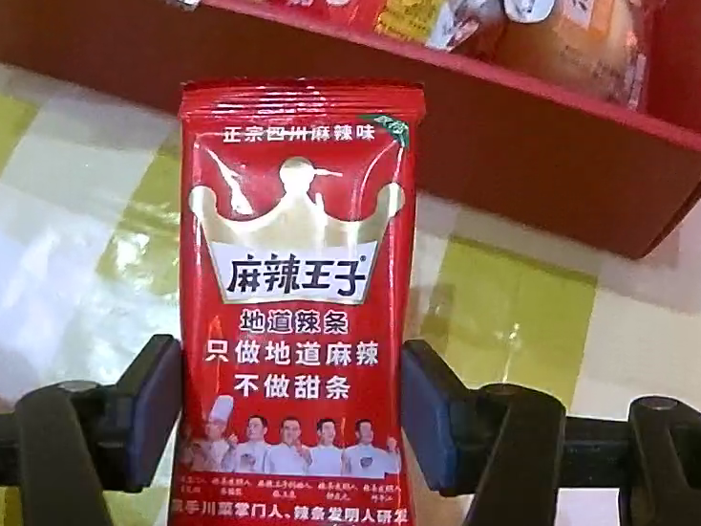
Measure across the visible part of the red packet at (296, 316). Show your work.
Actual size ≈ 4.8 cm
Edge pixels: (181, 314), (403, 319)
Size in pixels = sqrt((403 - 181)^2 + (319 - 314)^2) = 222 px
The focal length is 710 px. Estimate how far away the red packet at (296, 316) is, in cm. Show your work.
Depth = focal length * actual size / size in pixels = 710 * 4.8 / 222 = 15.4 cm
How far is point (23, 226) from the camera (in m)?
0.254
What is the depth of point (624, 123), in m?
0.181
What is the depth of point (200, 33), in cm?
22.3
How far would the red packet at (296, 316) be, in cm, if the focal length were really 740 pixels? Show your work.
Depth = focal length * actual size / size in pixels = 740 * 4.8 / 222 = 16.0 cm
